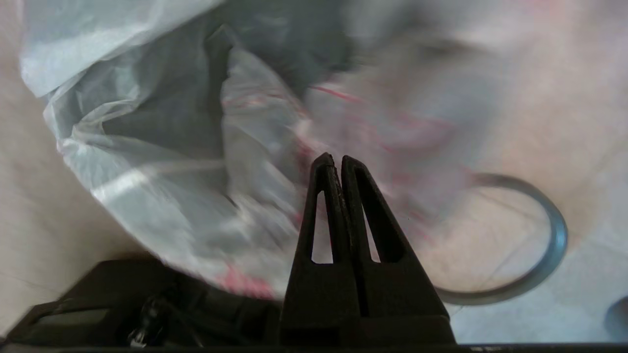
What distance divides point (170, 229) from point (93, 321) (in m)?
0.293

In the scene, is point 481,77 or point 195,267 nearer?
point 195,267

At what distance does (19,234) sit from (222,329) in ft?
1.716

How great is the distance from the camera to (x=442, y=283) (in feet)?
1.856

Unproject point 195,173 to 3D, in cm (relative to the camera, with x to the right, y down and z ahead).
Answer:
(-8.1, -0.3, 21.3)

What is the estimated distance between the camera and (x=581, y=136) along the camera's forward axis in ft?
1.351

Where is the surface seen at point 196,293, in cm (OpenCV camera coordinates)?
(-17.7, 17.2, 46.8)

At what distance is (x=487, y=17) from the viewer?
1.169 ft

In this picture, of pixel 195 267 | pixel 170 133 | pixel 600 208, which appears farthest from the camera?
pixel 600 208

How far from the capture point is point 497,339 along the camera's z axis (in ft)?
2.034

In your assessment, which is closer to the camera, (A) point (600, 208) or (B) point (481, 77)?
(B) point (481, 77)

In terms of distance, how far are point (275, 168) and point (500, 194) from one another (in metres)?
0.389

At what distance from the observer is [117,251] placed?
622 millimetres

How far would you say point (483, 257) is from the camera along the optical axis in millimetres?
527

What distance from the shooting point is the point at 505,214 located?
483 mm

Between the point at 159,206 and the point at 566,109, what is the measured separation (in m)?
0.473

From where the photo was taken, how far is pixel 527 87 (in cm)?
39.0

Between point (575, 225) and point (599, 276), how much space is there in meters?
0.121

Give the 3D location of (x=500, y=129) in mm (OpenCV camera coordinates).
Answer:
(248, -64, 421)

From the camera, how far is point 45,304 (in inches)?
17.59

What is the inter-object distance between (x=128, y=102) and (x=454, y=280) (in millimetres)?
559

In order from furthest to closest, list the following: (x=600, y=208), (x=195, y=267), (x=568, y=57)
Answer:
(x=600, y=208) > (x=568, y=57) > (x=195, y=267)

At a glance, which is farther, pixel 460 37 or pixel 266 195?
pixel 460 37
